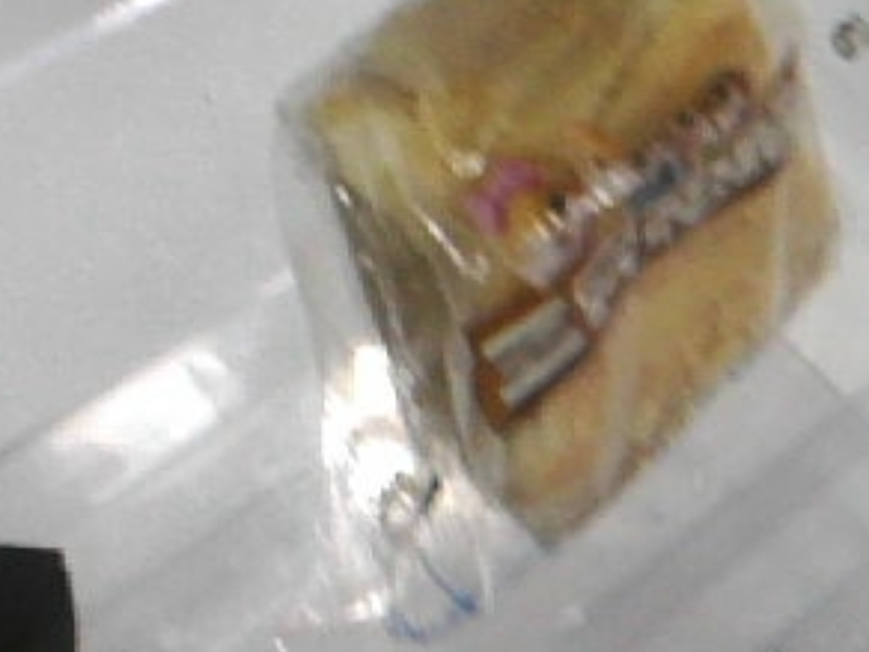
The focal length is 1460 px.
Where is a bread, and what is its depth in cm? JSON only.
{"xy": [578, 251], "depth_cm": 18.2}
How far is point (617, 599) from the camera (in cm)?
35.0
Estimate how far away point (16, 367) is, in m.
0.379
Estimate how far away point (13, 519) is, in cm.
35.7
